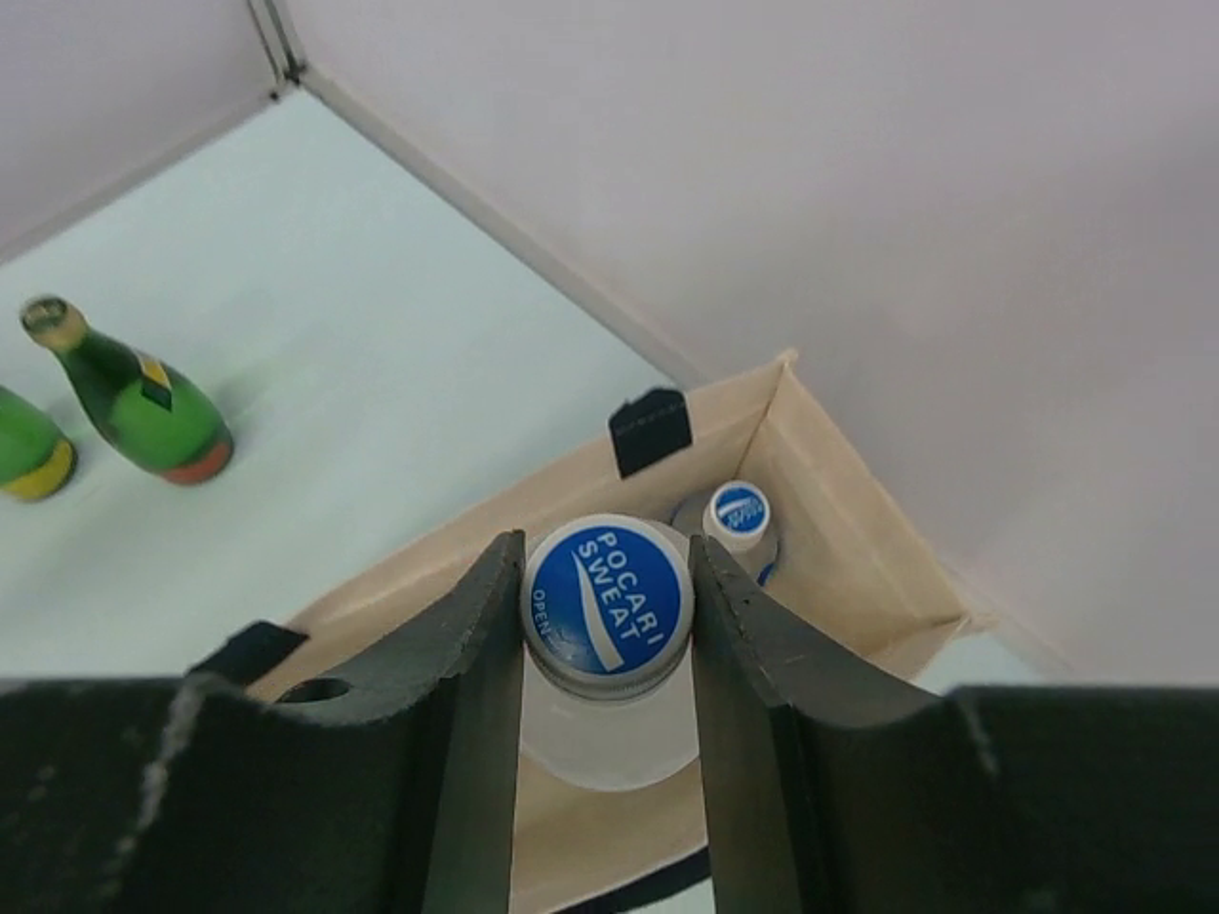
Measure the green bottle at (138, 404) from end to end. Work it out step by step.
Actual size ≈ 17.1 cm
Endpoints: (21, 310), (220, 469)
Apparent size = √((220 - 21)² + (469 - 310)²) = 255 px
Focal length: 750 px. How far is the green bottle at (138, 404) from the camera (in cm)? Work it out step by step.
Distance = focal length × actual size / apparent size = 750 × 17.1 / 255 = 50.3 cm
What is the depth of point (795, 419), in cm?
33.8
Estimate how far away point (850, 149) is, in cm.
37.8
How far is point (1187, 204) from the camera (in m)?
0.286
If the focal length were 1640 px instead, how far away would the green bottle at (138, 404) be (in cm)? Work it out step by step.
Distance = focal length × actual size / apparent size = 1640 × 17.1 / 255 = 110.0 cm
